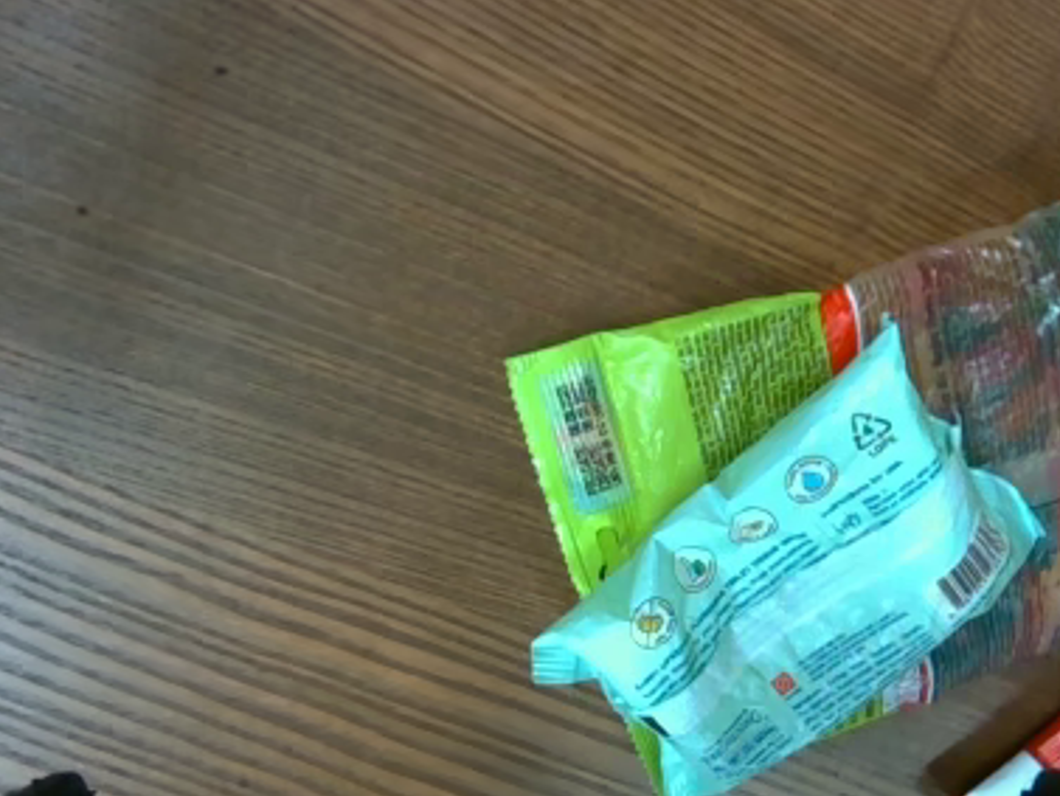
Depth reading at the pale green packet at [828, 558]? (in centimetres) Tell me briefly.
About 22.6 centimetres from the camera.
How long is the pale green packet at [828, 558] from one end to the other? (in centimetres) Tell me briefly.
I'd put the pale green packet at [828, 558] at 10.6 centimetres.
